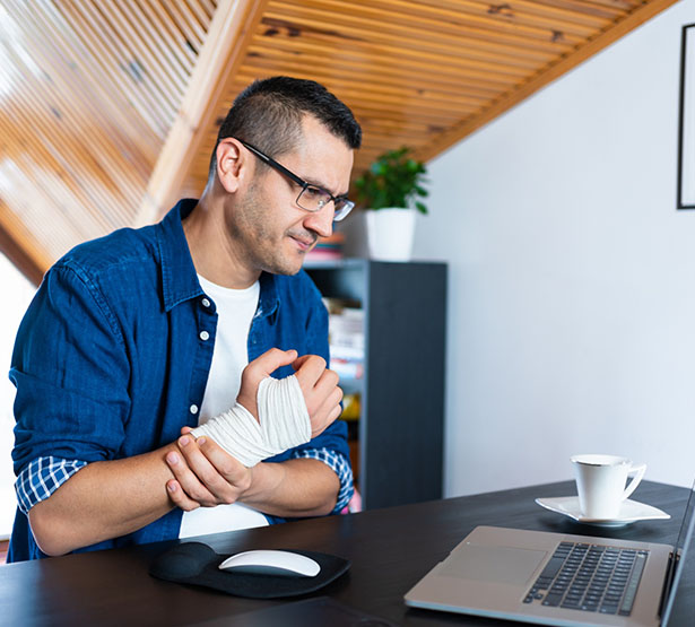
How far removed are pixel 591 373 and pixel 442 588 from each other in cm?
200

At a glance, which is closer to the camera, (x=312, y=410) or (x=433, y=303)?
(x=312, y=410)

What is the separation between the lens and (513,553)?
108cm

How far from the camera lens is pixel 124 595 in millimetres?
935

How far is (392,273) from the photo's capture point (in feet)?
10.7

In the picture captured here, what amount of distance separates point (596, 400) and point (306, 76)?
1483 millimetres

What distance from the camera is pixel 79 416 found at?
4.14 ft

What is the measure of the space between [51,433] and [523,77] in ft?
7.61

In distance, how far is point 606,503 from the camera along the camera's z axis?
4.19 ft

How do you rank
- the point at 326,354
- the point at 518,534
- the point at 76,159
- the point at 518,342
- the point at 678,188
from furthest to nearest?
1. the point at 76,159
2. the point at 518,342
3. the point at 678,188
4. the point at 326,354
5. the point at 518,534

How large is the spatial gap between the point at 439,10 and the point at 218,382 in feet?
5.00

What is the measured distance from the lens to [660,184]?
102 inches

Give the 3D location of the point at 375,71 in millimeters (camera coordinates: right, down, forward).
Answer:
(97, -829, 2812)

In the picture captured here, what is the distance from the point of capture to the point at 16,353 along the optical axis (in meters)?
1.36

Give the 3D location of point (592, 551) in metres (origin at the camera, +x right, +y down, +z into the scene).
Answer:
(0.33, 0.32, 1.10)

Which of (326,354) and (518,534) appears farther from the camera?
(326,354)

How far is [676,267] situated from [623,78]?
0.67 metres

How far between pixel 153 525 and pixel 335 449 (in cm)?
40

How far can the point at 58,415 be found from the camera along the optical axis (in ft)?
4.12

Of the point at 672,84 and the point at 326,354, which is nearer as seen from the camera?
the point at 326,354

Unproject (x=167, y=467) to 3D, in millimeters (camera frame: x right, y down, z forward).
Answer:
(-268, 229, 1225)

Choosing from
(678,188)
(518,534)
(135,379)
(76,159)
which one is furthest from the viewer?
(76,159)

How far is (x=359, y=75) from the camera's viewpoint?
9.29 feet
